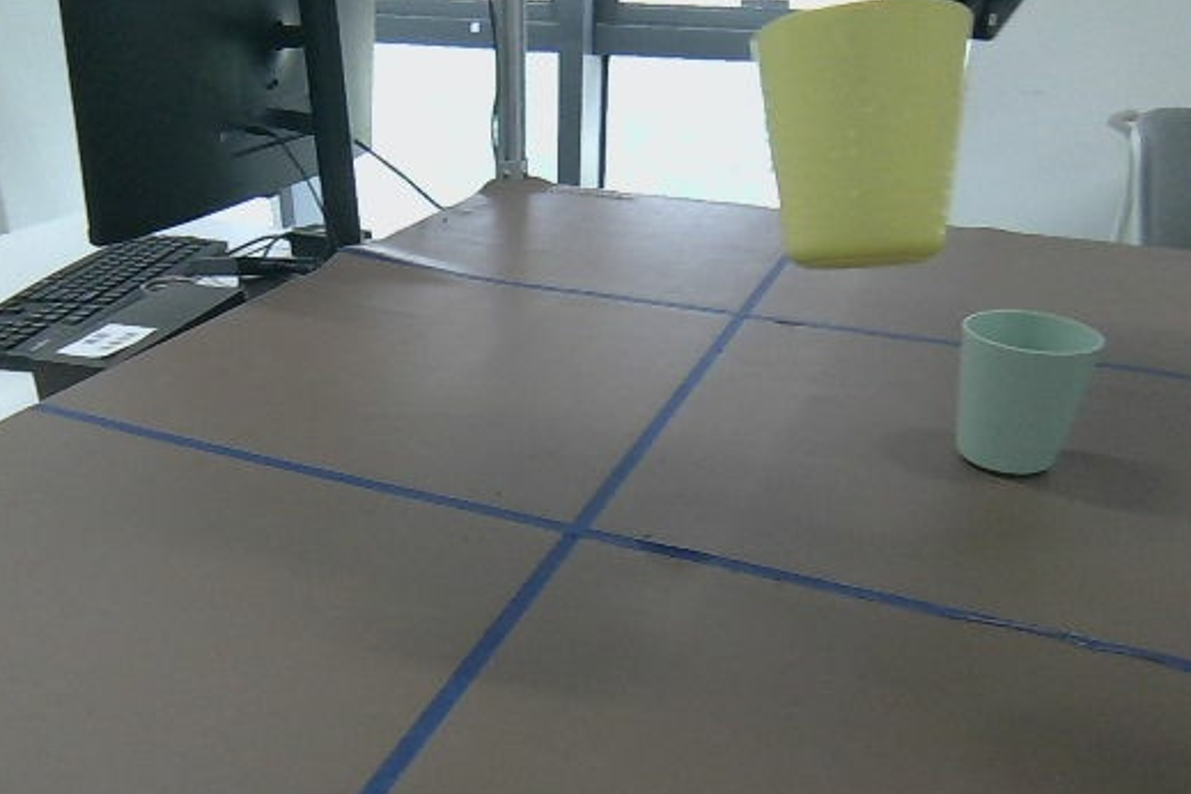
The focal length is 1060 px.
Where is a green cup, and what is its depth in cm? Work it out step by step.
Location: (1024, 372)
Edge pixels: (1023, 472), (1034, 312)
Size in the image = sqrt((1034 - 1023)^2 + (472 - 312)^2) = 160 px
True size: about 10.0 cm
Distance = focal length * true size / size in the image = 1060 * 10.0 / 160 = 66.2 cm
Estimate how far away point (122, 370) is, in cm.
79.3
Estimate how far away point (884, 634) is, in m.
0.511
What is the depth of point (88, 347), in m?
0.883
